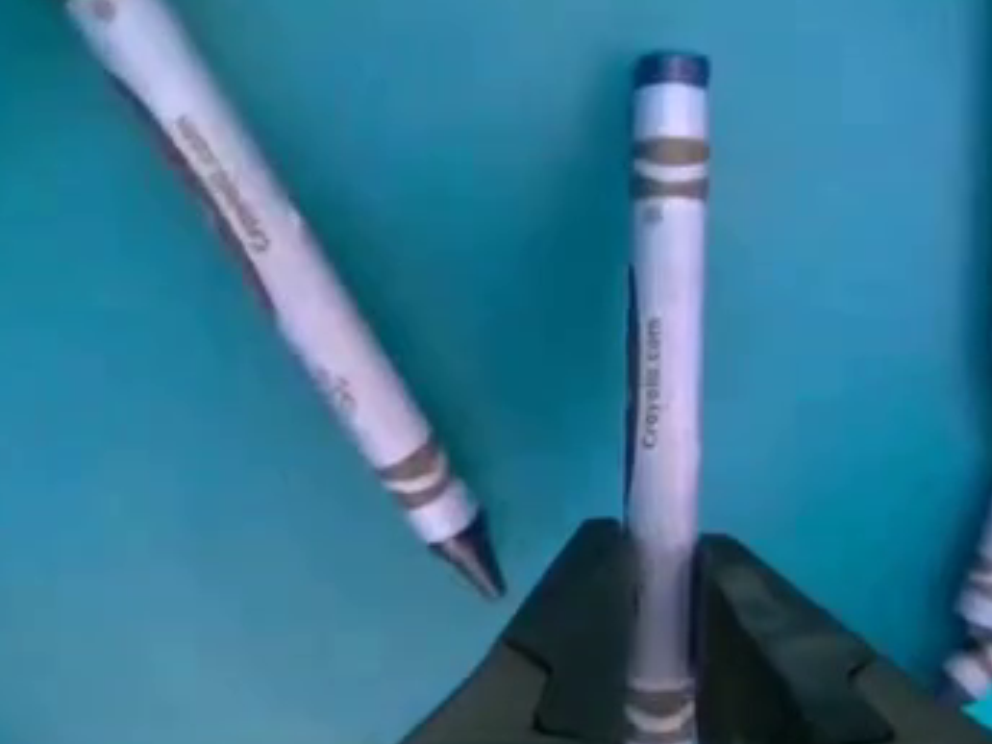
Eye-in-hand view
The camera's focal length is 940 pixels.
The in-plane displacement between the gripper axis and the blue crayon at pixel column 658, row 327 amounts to 0 centimeters to the left and 3 centimeters up.
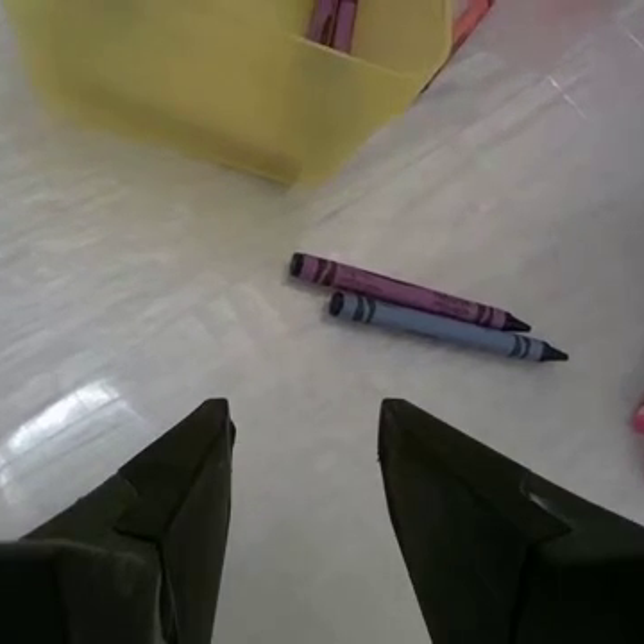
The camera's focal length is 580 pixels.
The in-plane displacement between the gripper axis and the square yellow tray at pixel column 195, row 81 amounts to 3 centimeters to the left and 7 centimeters up.
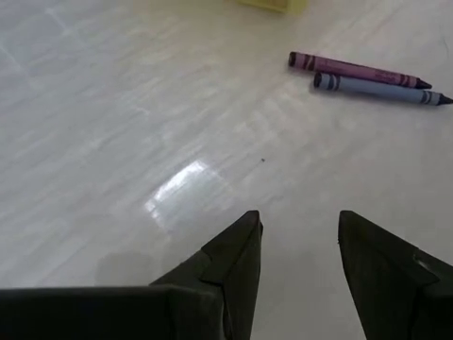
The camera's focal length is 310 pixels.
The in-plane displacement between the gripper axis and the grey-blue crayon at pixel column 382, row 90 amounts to 6 centimeters to the right and 4 centimeters up.
